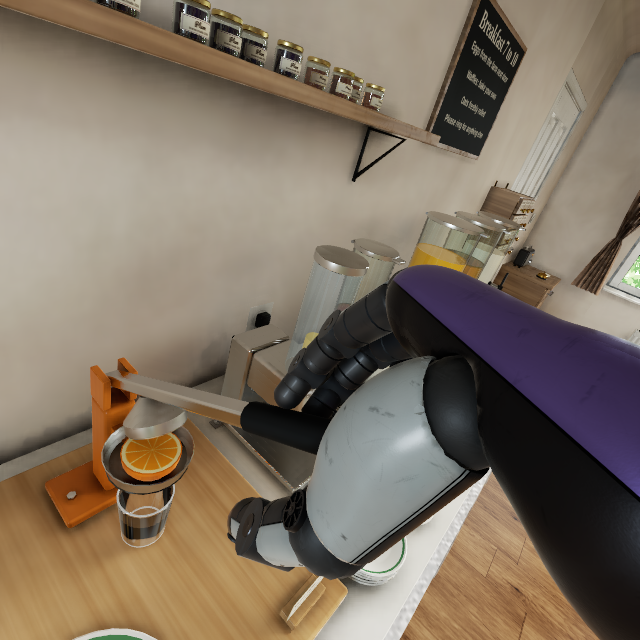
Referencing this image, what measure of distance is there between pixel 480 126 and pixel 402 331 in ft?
4.986

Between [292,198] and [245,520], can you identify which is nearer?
[245,520]

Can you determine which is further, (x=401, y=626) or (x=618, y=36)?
(x=618, y=36)

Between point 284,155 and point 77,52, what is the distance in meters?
0.390

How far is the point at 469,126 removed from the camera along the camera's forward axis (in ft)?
4.350

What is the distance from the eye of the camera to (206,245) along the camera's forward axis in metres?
0.741

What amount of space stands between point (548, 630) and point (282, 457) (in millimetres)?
1578

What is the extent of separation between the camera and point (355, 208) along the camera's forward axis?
1.072 meters

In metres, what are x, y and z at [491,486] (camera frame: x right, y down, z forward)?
(0.966, 0.938, 2.120)

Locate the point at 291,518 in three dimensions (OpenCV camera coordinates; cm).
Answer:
(-1.2, 8.3, 15.8)

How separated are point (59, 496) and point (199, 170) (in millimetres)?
562

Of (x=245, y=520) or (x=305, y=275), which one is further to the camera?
(x=305, y=275)

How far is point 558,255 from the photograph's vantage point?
10.803 ft

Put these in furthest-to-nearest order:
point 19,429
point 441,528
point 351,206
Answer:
point 351,206
point 441,528
point 19,429

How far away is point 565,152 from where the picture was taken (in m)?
2.813

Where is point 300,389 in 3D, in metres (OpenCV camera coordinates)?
(-0.016, 0.056, 0.301)

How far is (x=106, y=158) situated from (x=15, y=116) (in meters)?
0.108

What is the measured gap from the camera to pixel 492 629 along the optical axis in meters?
1.467

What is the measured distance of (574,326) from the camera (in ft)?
0.361

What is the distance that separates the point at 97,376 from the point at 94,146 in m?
0.312

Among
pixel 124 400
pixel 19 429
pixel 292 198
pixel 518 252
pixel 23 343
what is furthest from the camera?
pixel 518 252

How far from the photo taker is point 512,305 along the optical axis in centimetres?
13.1

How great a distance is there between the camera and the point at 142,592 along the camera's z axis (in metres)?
0.508
